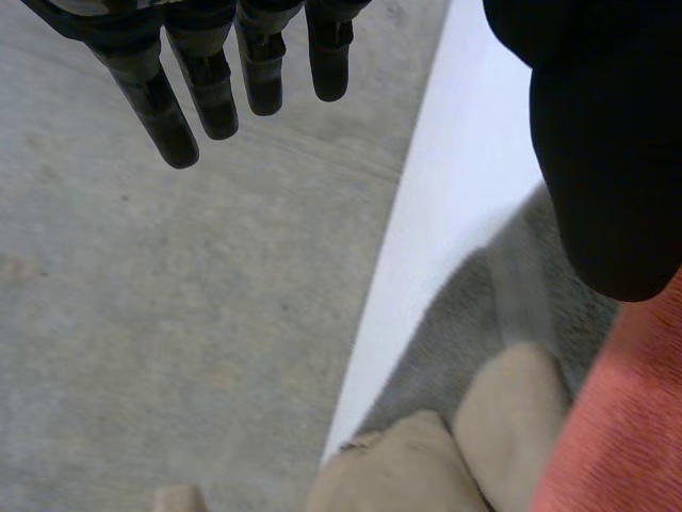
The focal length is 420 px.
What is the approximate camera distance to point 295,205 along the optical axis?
533mm

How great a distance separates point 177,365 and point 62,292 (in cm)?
15.4

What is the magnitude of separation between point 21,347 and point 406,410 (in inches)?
17.54

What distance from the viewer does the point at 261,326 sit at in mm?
522

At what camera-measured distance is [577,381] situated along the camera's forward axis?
16.6cm

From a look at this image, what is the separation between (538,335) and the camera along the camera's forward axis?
19.6cm

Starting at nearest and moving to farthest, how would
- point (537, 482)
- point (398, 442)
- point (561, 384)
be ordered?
point (537, 482) → point (561, 384) → point (398, 442)

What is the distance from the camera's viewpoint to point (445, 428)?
0.229m

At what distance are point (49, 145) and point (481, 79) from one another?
0.473 meters

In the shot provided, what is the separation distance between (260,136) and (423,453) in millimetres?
430

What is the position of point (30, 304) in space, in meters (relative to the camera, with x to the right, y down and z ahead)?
(-0.352, 0.051, 0.468)

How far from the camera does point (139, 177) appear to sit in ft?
1.623

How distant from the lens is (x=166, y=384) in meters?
0.497

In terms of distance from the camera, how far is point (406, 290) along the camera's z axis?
40.8cm

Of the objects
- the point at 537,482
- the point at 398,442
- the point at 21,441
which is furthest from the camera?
the point at 21,441

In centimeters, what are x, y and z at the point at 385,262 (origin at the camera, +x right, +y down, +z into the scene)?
(5.3, 0.4, 51.7)

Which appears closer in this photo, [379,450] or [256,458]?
[379,450]

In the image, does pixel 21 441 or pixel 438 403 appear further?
pixel 21 441

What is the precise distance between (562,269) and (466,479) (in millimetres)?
105

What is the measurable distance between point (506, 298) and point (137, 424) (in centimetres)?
45.6

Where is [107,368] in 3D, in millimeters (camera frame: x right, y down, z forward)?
(-274, 127, 484)

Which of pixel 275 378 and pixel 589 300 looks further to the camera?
pixel 275 378

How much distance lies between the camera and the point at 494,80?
0.349m
